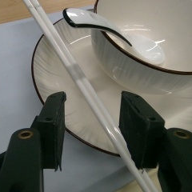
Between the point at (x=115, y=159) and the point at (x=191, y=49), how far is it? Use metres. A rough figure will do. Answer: 0.13 metres.
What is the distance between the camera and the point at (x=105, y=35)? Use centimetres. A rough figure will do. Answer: 13 centimetres.
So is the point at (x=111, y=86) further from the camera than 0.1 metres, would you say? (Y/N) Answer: Y.
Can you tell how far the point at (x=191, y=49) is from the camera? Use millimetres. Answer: 178 millimetres.
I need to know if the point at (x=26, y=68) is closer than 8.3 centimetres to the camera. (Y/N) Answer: N.
